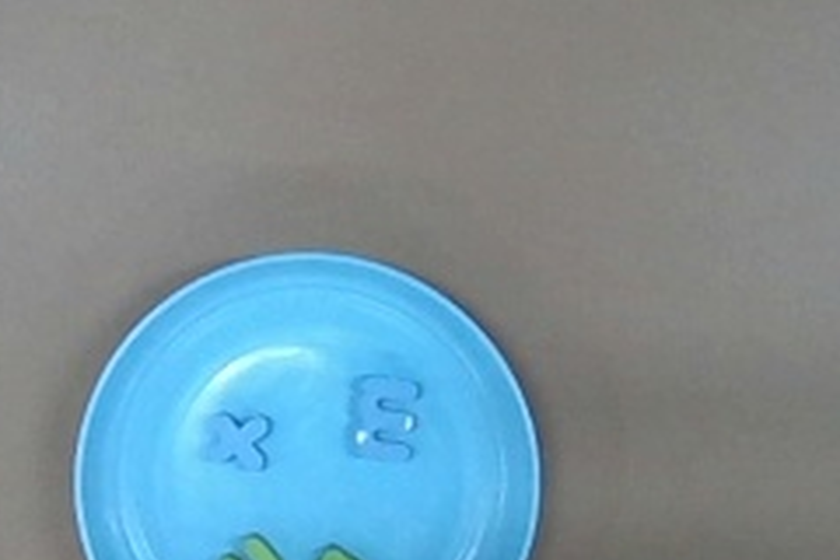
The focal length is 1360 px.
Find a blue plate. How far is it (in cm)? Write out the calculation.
Location: (309, 456)
Edge pixels: (78, 483), (537, 483)
Span in the image = 537 − 78 = 459 px
Real span ≈ 19.8 cm
Distance = focal length × real span ÷ span in the image = 1360 × 19.8 ÷ 459 = 58.7 cm
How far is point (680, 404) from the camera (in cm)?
60.8
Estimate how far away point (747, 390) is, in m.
0.608
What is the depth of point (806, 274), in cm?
60.5
